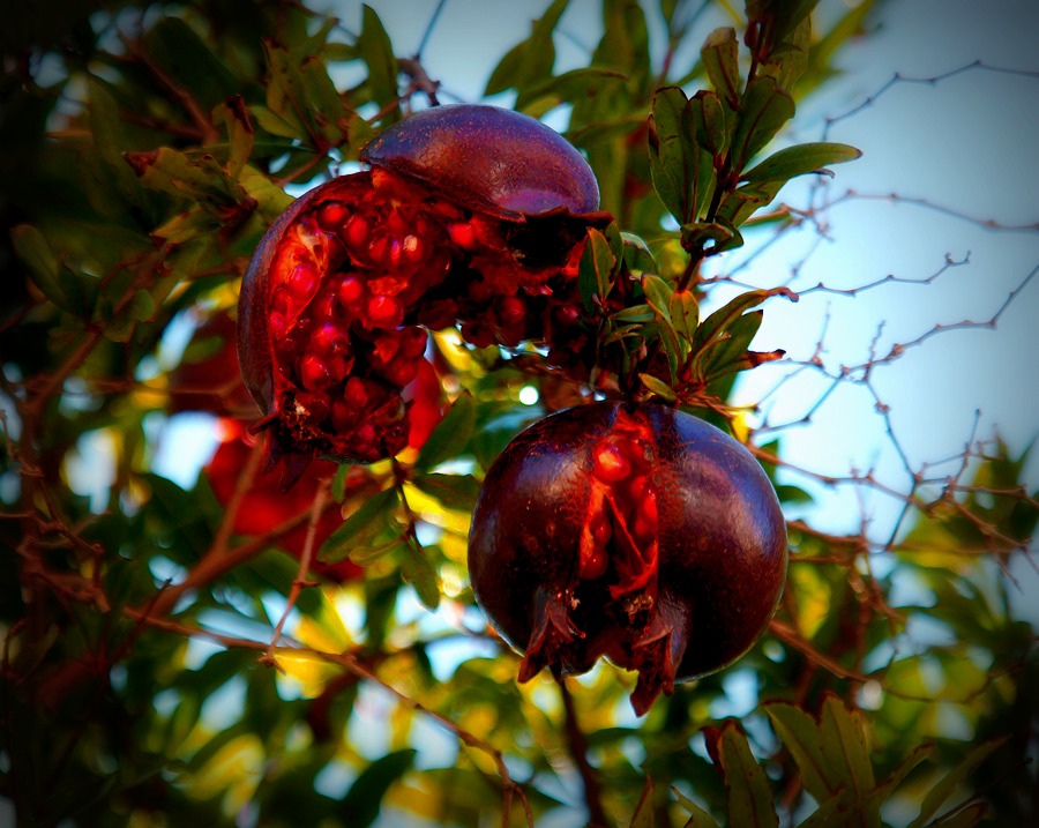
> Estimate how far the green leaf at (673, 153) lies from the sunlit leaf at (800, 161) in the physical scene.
My estimate is 3.3 cm.
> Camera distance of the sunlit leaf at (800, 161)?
43.9 cm or so.
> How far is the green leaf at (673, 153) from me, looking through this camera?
Maybe 44.2 cm.
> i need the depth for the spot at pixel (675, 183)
The spot at pixel (675, 183) sits about 44.8 cm away.
